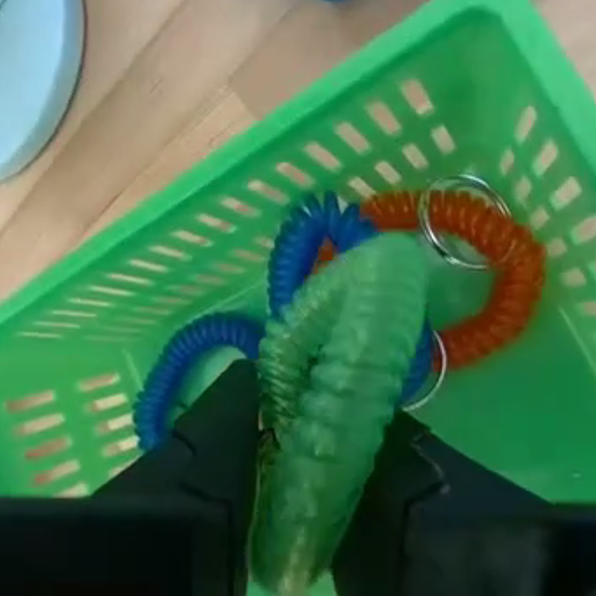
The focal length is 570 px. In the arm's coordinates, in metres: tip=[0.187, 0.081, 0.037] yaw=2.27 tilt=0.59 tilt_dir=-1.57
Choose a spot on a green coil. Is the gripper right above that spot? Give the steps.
Green coil: at (338, 343)
Spot straight below the gripper: (348, 360)
Error right in the image ≈ 0.019 m
Error up in the image ≈ 0.010 m
Image right, in the arm's axes = (cos(yaw), sin(yaw)) = (cos(2.27), sin(2.27)) = (-0.644, 0.765)
Image up, in the arm's axes = (-sin(yaw), cos(yaw)) = (-0.765, -0.644)
Move = error right × image right + error up × image up = 0.019 × (-0.644, 0.765) + 0.010 × (-0.765, -0.644) = (-0.020, 0.008) m
Goal = tip + move = (0.187, 0.081) + (-0.020, 0.008) = (0.167, 0.089) m
Length of the move = √((-0.020)² + 0.008²) = 0.022 m
Lined up (within 0.02 m)? 0.022 ≥ 0.02, so no
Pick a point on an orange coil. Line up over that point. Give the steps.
Orange coil: at (467, 219)
Spot straight below the gripper: (348, 360)
Error right in the image ≈ 0.032 m
Error up in the image ≈ 0.035 m
Image right, in the arm's axes = (cos(yaw), sin(yaw)) = (cos(2.27), sin(2.27)) = (-0.644, 0.765)
Image up, in the arm's axes = (-sin(yaw), cos(yaw)) = (-0.765, -0.644)
Move = error right × image right + error up × image up = 0.032 × (-0.644, 0.765) + 0.035 × (-0.765, -0.644) = (-0.047, 0.002) m
Goal = tip + move = (0.187, 0.081) + (-0.047, 0.002) = (0.140, 0.083) m
Length of the move = √((-0.047)² + 0.002²) = 0.047 m
Lined up before moving (within 0.02 m)? 0.047 ≥ 0.02, so no
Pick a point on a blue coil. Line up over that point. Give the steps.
Blue coil: at (217, 331)
Spot straight below the gripper: (348, 360)
Error right in the image ≈ -0.035 m
Error up in the image ≈ 0.008 m
Image right, in the arm's axes = (cos(yaw), sin(yaw)) = (cos(2.27), sin(2.27)) = (-0.644, 0.765)
Image up, in the arm's axes = (-sin(yaw), cos(yaw)) = (-0.765, -0.644)
Move = error right × image right + error up × image up = -0.035 × (-0.644, 0.765) + 0.008 × (-0.765, -0.644) = (0.016, -0.032) m
Goal = tip + move = (0.187, 0.081) + (0.016, -0.032) = (0.203, 0.049) m
Length of the move = √(0.016² + (-0.032)²) = 0.036 m
Lined up before moving (within 0.02 m)? 0.036 ≥ 0.02, so no
